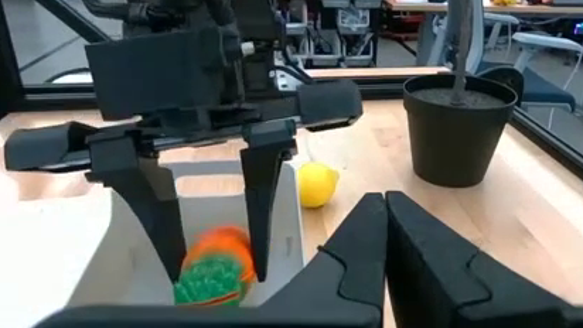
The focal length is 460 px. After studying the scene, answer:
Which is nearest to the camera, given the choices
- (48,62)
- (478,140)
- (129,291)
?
(129,291)

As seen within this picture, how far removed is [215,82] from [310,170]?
254 millimetres

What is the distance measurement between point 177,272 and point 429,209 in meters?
0.271

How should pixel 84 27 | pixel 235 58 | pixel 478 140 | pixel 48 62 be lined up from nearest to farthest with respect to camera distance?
pixel 235 58
pixel 478 140
pixel 84 27
pixel 48 62

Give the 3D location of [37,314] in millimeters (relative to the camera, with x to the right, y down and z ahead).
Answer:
(-164, 98, 322)

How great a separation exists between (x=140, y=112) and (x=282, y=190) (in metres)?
0.188

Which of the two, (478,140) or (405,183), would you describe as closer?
(478,140)

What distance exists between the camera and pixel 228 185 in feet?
1.272

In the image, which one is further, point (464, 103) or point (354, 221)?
point (464, 103)

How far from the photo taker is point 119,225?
1.163ft

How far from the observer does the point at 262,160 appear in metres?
0.240

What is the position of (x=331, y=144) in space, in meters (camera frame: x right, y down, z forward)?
(0.052, -0.025, 0.582)

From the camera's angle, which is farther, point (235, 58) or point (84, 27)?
point (84, 27)

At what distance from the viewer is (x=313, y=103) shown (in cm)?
23.5

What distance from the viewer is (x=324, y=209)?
0.448m

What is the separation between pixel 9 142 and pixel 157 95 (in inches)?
3.82

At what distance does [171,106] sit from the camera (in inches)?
7.64

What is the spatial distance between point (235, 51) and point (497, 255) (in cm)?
29.1

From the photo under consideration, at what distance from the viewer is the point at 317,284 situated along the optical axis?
6.3 cm

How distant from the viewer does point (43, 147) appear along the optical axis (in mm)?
237

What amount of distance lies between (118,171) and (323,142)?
0.377 m

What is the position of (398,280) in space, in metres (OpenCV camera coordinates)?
(0.020, 0.022, 0.085)

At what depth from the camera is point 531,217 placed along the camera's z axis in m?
0.427
